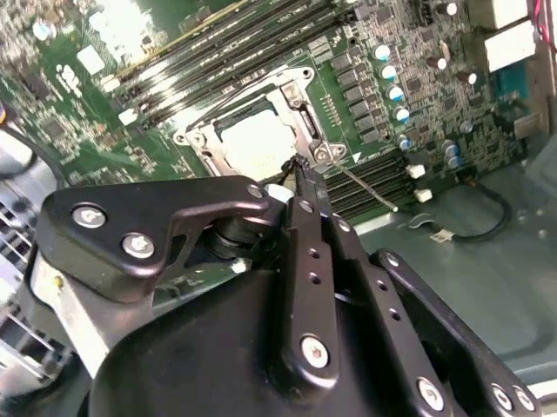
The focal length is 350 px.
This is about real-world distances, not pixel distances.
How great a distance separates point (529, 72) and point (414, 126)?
6.7cm

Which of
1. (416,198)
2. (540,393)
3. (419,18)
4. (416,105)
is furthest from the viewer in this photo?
(416,198)

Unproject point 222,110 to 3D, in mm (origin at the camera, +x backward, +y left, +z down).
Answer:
(-224, 36, -62)

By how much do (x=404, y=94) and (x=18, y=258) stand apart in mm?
272

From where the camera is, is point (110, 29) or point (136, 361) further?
point (110, 29)

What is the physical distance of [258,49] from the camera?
0.674 feet

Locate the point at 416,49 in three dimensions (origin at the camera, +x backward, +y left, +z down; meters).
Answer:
(-0.207, -0.084, -0.095)

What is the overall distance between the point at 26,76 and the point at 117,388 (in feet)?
0.79

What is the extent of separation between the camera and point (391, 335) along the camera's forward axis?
7.7 centimetres

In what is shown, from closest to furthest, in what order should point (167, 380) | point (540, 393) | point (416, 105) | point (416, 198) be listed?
1. point (167, 380)
2. point (540, 393)
3. point (416, 105)
4. point (416, 198)

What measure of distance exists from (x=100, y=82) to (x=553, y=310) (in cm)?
27.9

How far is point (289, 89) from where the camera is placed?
0.708 ft

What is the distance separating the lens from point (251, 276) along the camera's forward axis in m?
0.09

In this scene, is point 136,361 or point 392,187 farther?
point 392,187

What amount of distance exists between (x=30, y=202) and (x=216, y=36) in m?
0.21

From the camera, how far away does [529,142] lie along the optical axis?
22.7cm

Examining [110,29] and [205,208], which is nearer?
[205,208]

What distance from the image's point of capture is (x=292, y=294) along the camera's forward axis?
77mm

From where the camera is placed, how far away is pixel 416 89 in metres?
0.22

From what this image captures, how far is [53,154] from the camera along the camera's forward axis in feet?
0.80

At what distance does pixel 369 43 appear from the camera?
0.20m

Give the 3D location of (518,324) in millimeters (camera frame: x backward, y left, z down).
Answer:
(-159, -112, 55)
